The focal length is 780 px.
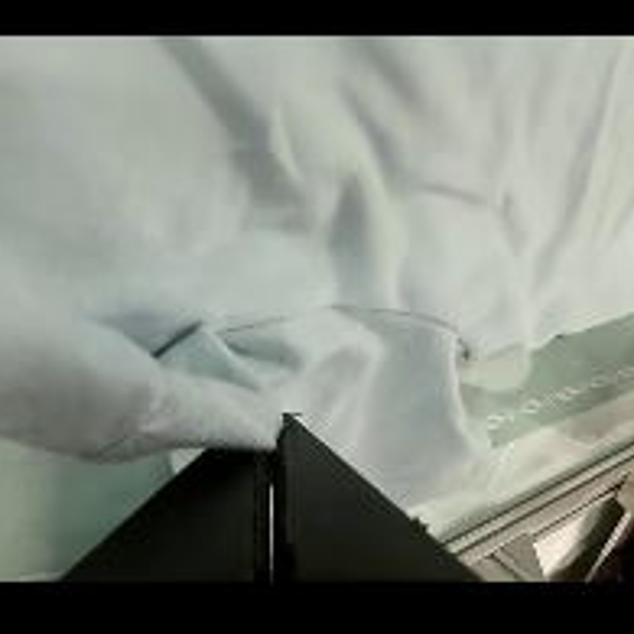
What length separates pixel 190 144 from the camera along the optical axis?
161 mm

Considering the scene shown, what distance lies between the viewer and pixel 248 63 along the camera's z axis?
15.9 cm

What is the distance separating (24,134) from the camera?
0.440 ft

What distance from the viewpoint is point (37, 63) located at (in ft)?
0.428

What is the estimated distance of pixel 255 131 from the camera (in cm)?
16.9

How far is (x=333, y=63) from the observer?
0.586 ft

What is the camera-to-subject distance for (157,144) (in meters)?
0.155
